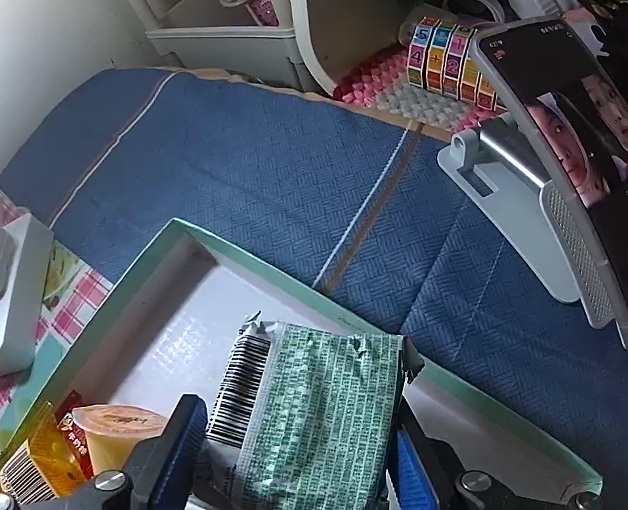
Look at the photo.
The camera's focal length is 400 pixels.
how far is it the green snack packet at column 314, row 426 to the jelly cup at column 121, row 436
(Unit: meters) No need to be exact.
Answer: approx 0.09 meters
Range to the jelly cup at column 121, row 436, in meters? No need to be exact.
Answer: 0.14 meters or so.
The green snack packet at column 314, row 426 closer than the yellow packet at column 45, row 465? Yes or no?
Answer: Yes
I need to know which is nearer the camera, point column 499, row 456 or point column 434, row 239.
Answer: Should be point column 499, row 456.
Could you estimate how far point column 422, row 468 is from the camera, in meters? No need to be exact.
Answer: Estimated at 0.08 meters.
Which is closer to the camera if you compare point column 289, row 138 and point column 580, row 136?
Answer: Should be point column 580, row 136.
Could you estimate how much farther point column 33, row 183 is from the camera than point column 592, row 479, in meters? No need to be exact.
Answer: Roughly 0.21 meters farther from the camera.
